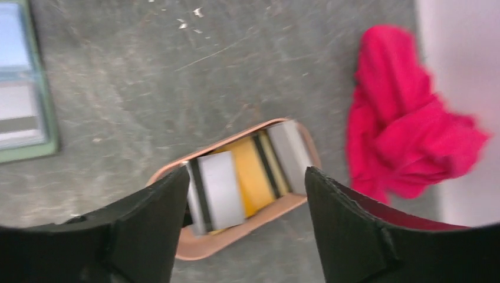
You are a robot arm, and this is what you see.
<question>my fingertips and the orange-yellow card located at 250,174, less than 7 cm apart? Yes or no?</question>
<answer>No</answer>
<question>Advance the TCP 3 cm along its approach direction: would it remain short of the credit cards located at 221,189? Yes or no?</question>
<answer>Yes</answer>
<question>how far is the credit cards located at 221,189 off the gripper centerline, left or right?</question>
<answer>Around 2.9 cm to the left.</answer>
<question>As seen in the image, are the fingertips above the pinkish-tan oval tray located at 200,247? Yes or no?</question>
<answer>Yes.</answer>
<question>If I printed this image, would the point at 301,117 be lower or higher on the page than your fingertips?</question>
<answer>The point at 301,117 is higher in the image.</answer>
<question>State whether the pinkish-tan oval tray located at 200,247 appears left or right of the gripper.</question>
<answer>For the pinkish-tan oval tray located at 200,247, it's left.</answer>
